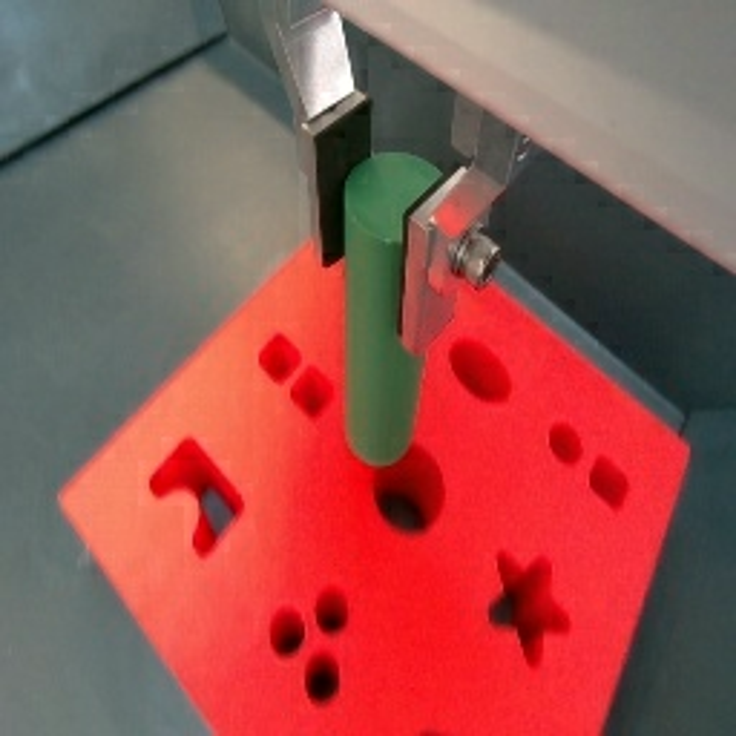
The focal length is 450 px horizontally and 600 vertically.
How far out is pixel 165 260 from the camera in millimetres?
336

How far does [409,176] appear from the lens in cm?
13.7

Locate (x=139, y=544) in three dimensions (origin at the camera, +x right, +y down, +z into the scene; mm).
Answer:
(-99, 60, 200)

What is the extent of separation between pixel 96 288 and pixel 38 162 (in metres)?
0.126

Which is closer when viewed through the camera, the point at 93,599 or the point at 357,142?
the point at 357,142

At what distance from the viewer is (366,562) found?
204mm

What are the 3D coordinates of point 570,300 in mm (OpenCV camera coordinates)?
(157, -38, 332)

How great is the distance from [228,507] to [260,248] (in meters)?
0.158

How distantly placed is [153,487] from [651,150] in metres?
0.217

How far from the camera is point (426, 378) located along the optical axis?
248 mm

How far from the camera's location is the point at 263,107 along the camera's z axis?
0.422 metres

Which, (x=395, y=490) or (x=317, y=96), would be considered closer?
(x=317, y=96)

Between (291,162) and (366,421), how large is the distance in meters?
0.265

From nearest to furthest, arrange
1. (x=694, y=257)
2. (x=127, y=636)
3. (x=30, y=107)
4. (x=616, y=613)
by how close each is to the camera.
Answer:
(x=616, y=613)
(x=127, y=636)
(x=694, y=257)
(x=30, y=107)

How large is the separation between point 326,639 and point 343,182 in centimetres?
13.9

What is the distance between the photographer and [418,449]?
232 mm

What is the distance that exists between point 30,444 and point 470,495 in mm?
259

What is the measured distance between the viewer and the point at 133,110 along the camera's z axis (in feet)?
1.333

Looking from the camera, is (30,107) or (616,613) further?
(30,107)

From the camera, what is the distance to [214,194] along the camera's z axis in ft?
1.209

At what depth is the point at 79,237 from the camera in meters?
0.339

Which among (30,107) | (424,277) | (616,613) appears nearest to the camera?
(424,277)

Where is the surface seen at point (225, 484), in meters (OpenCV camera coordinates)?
(-0.066, 0.043, 0.222)
